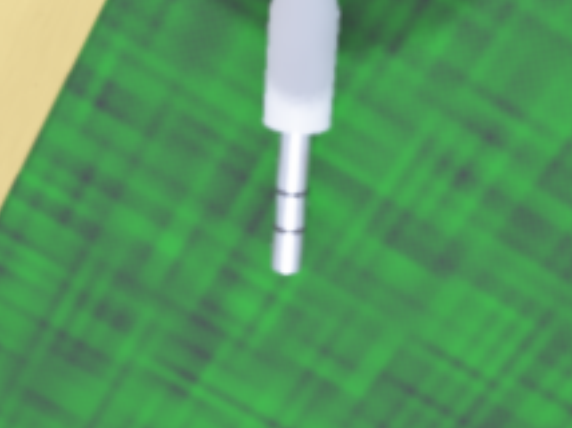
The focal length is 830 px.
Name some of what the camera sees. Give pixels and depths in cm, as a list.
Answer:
- plug (298, 97): 14.3 cm

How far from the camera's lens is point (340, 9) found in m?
0.147

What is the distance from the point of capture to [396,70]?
0.492ft

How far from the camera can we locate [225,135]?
161 millimetres

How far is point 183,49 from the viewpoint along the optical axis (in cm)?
15.6

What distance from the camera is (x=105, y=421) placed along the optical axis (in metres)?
0.193

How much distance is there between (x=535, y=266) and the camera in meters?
0.160

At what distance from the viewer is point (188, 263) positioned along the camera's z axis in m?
0.174
